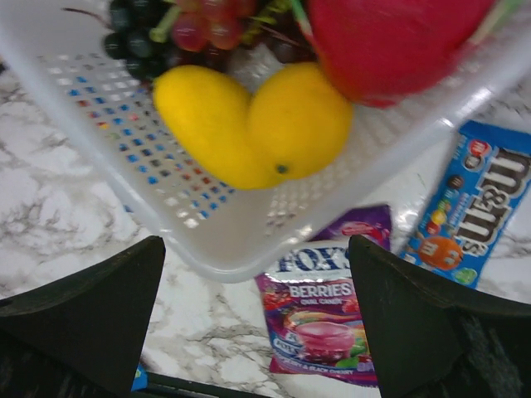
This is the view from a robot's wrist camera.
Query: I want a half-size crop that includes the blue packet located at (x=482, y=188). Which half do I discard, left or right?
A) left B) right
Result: A)
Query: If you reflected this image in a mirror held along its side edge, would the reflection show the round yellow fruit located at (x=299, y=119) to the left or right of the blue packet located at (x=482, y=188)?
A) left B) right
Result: B)
